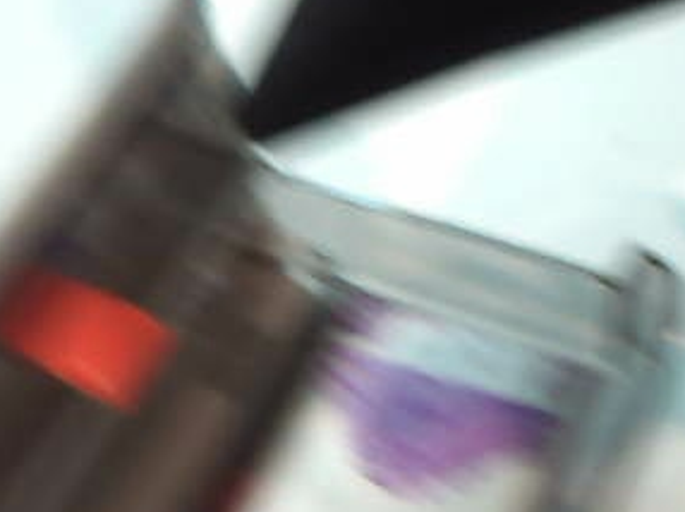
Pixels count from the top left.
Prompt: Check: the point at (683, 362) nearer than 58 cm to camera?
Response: yes

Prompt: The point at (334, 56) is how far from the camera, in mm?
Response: 160 mm

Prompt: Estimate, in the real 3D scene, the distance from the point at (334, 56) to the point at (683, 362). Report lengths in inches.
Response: 6.8 in

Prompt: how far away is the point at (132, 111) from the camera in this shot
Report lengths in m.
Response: 0.195 m

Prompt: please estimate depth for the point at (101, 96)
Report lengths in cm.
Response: 18.5 cm

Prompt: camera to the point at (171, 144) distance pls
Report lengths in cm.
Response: 20.9 cm

